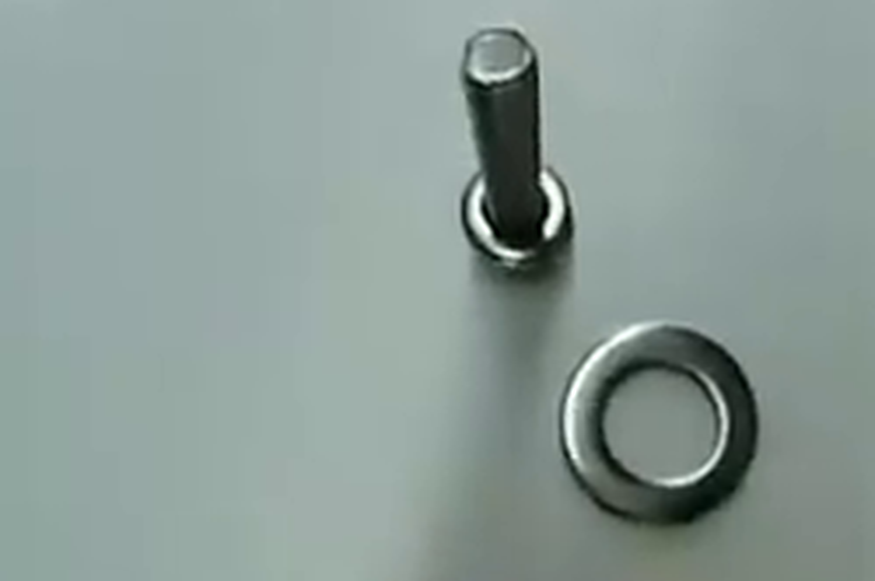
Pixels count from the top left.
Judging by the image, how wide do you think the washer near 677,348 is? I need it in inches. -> I'd estimate 1.5 in.
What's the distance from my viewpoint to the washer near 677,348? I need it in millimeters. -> I'd estimate 138 mm.
